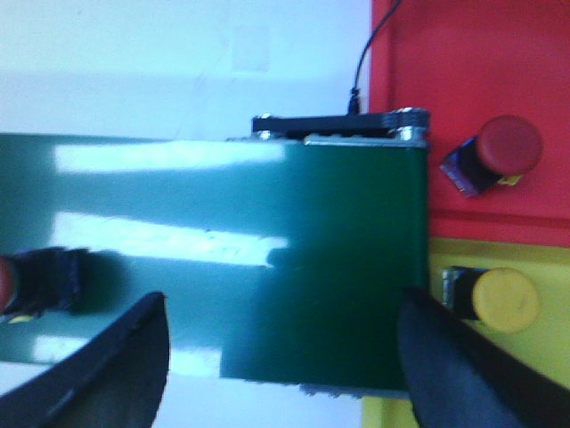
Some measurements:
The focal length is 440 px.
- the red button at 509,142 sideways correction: Right 5in
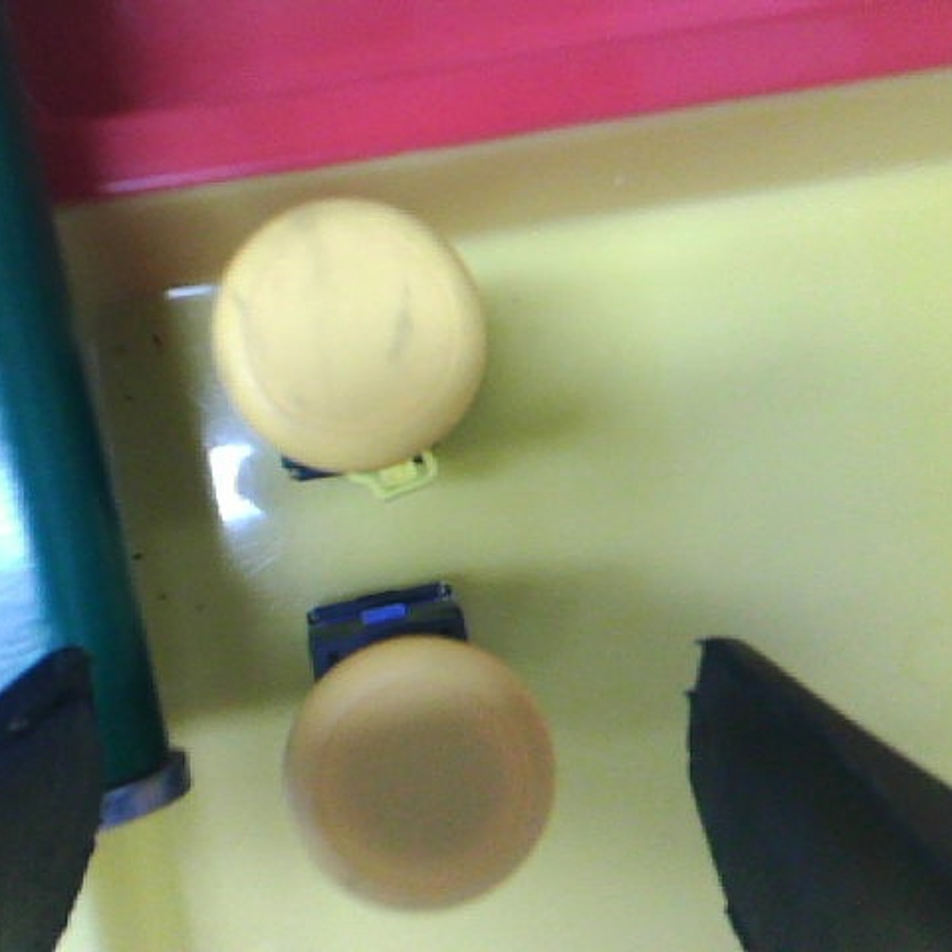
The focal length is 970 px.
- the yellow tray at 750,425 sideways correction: Right 3in
